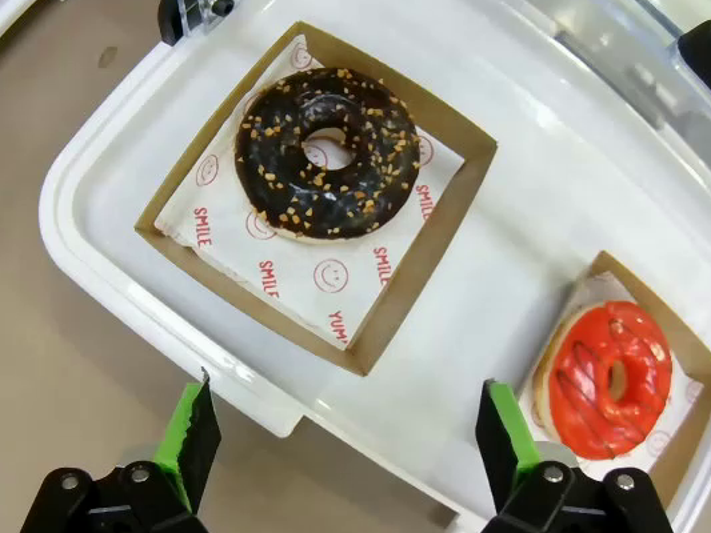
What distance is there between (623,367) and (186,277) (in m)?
0.244

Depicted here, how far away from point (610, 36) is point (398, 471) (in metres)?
0.333

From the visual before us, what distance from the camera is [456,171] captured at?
26.8 cm

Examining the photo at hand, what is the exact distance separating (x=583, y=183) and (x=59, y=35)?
0.356 m

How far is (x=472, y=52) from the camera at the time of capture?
286 millimetres

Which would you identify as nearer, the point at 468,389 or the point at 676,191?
the point at 468,389

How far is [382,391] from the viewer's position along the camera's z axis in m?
0.245

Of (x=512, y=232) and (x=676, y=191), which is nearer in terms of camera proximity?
(x=512, y=232)

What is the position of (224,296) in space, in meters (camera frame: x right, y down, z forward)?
(-0.064, 0.015, 0.229)

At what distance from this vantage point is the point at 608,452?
23.6cm

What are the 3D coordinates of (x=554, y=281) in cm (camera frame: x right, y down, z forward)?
(11.9, 0.9, 27.3)

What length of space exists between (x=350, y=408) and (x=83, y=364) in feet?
0.473

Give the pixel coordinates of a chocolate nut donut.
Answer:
[327,155]

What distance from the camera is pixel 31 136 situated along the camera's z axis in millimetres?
236

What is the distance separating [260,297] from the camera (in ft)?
0.785

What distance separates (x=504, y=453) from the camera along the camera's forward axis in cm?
10.8

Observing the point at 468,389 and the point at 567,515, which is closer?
the point at 567,515

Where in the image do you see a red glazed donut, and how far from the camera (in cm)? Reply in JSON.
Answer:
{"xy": [607, 379], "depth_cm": 23.6}

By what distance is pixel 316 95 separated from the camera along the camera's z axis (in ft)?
0.748
